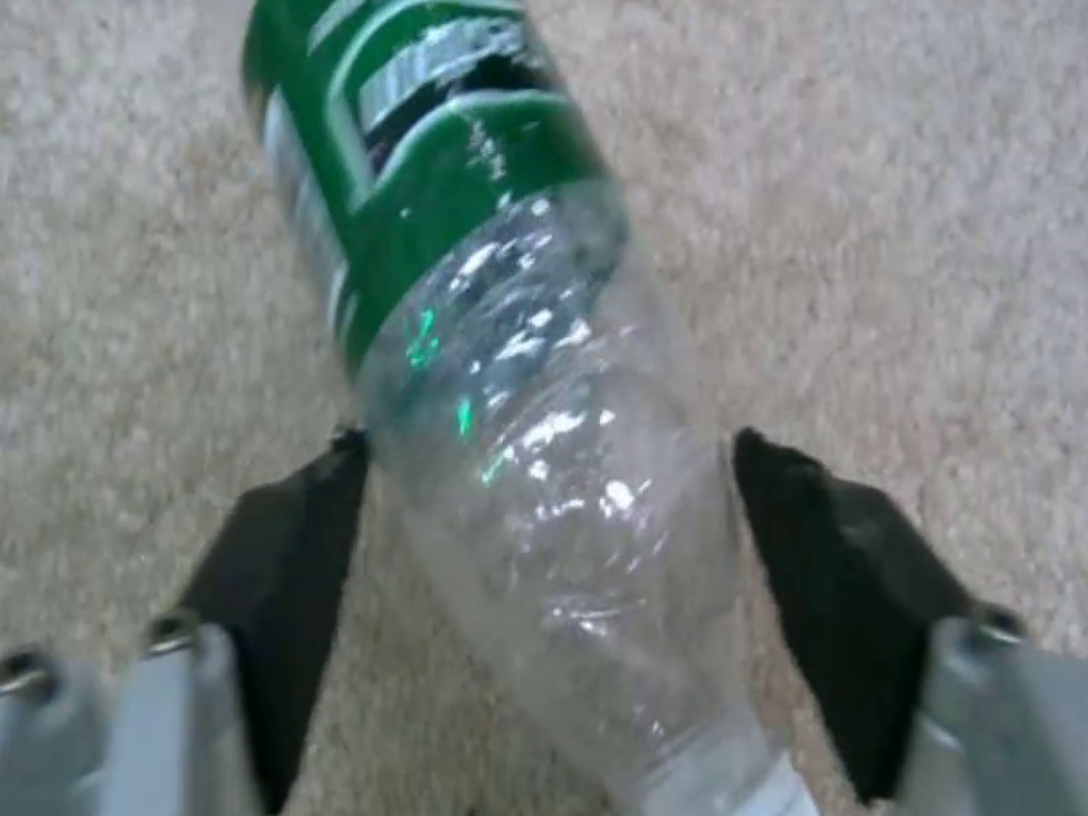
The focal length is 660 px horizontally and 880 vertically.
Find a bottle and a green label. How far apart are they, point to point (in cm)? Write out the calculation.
Bottle: pixel (518, 360), depth ≈ 10.2 cm
Green label: pixel (415, 111), depth ≈ 10.4 cm
Offset across the image ≈ 3.4 cm
Depth offset = 10.4 - 10.2 = 0.2 cm
Total distance = sqrt(offset across the image^2 + depth offset^2) = sqrt(3.4^2 + 0.2^2) = 3.4 cm
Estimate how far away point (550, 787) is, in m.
0.123
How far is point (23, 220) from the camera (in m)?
0.145
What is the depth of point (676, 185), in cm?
15.6
